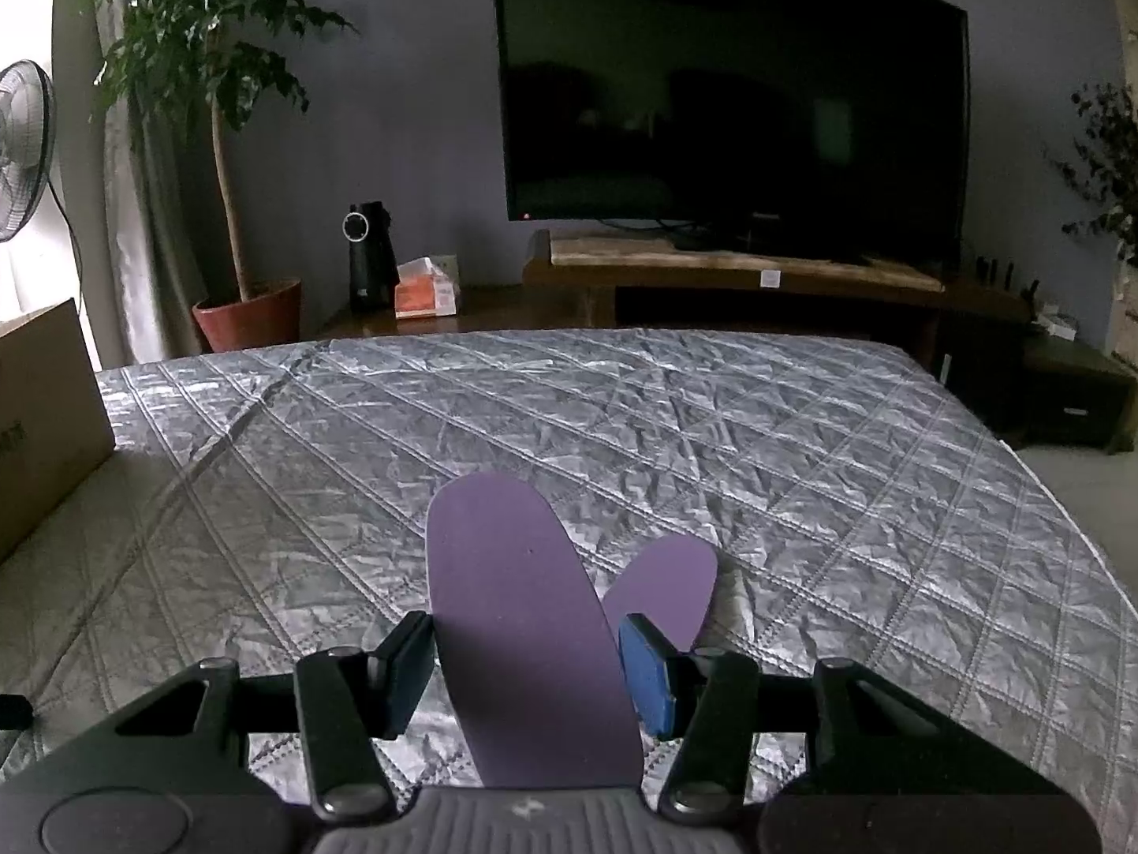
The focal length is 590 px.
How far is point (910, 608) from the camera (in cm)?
25.9
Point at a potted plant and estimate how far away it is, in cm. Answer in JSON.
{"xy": [248, 319], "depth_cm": 108.8}
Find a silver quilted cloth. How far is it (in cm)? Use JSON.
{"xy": [807, 492], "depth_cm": 35.3}
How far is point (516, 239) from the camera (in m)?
1.39
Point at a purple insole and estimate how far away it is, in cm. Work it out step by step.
Location: (524, 627)
Edges: (440, 660), (605, 616)
Size in the image = sqrt((605 - 440)^2 + (660 - 616)^2) = 171 px
Actual size ≈ 4.4 cm
Depth = focal length * actual size / size in the image = 590 * 4.4 / 171 = 15.2 cm
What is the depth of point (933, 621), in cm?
24.9
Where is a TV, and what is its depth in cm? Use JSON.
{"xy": [729, 98], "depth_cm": 92.6}
